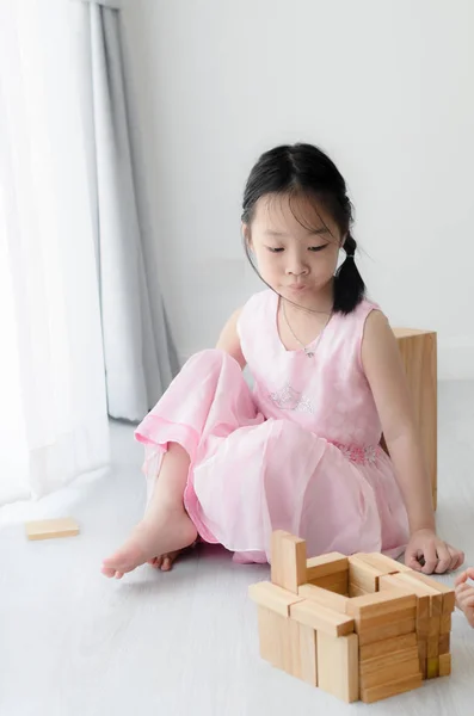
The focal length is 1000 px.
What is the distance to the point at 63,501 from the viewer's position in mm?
2037

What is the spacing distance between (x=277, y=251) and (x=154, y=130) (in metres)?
1.80

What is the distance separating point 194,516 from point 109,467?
2.34 ft

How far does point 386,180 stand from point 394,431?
1753mm

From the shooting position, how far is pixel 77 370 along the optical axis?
226 cm

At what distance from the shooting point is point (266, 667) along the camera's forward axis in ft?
4.06

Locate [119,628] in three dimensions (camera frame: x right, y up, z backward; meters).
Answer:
(-0.16, -0.37, -1.38)

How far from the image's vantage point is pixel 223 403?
1666 millimetres

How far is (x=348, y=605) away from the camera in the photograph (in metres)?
1.13

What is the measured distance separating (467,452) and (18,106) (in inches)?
48.2

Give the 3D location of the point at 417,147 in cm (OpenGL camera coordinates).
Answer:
(57, 66, -315)

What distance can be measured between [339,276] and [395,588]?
0.65 meters

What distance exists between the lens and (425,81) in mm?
3102

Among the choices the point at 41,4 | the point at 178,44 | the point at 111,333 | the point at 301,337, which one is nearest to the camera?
the point at 301,337

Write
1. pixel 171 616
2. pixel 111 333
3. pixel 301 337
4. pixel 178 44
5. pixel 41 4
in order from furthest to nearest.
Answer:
pixel 178 44
pixel 111 333
pixel 41 4
pixel 301 337
pixel 171 616

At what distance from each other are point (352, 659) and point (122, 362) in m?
1.63

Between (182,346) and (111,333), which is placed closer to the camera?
(111,333)

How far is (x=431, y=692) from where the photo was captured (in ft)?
3.79

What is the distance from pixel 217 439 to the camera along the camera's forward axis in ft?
5.30

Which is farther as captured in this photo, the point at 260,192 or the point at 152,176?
the point at 152,176

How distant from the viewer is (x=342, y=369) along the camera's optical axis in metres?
1.63

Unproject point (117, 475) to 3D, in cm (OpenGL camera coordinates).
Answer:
(-26, -26, -221)

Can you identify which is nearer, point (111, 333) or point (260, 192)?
point (260, 192)
